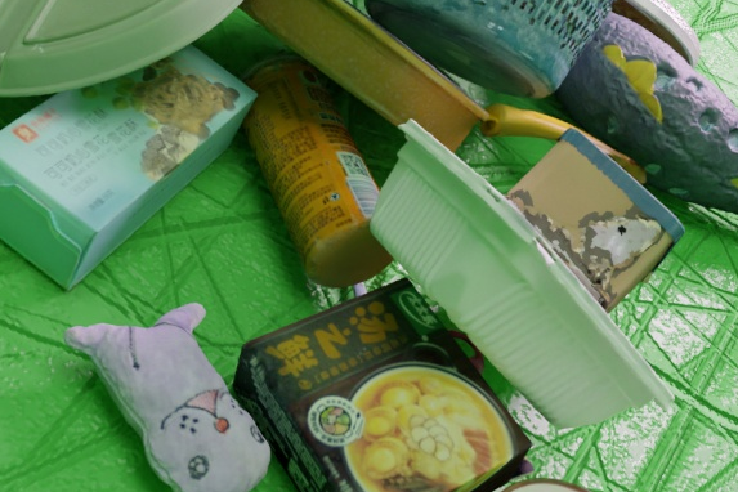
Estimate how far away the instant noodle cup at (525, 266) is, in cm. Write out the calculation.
Opposite edges: (400, 126), (671, 406)
Real size ≈ 20.5 cm
Size in pixels = √((671 − 400)² + (406 − 126)²) = 390 px
Focal length ≈ 1180 px
Depth = focal length × real size ÷ size in pixels = 1180 × 20.5 ÷ 390 = 62.0 cm
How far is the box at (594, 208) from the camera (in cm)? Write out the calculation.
Opposite edges: (539, 160), (651, 273)
Real size ≈ 9.5 cm
Size in pixels = √((651 − 539)² + (273 − 160)²) = 159 px
Depth = focal length × real size ÷ size in pixels = 1180 × 9.5 ÷ 159 = 70.5 cm
